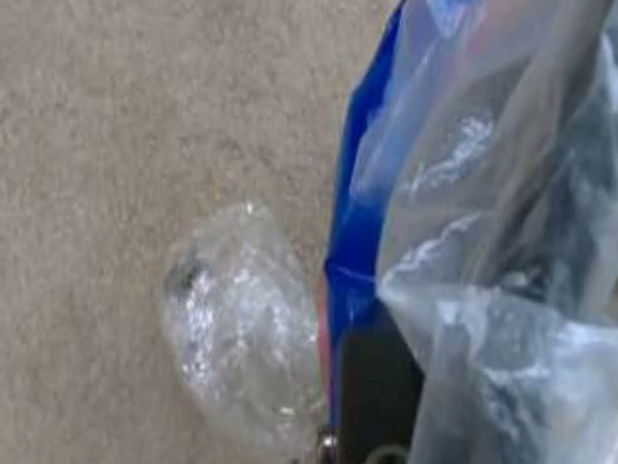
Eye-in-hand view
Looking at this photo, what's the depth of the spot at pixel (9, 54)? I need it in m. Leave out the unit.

0.35

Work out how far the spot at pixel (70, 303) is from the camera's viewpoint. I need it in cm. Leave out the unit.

35

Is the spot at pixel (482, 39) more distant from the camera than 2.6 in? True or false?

true

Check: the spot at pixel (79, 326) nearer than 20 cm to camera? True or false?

false

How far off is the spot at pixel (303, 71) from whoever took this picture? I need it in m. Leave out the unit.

0.40

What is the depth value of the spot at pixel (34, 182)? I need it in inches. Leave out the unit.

14

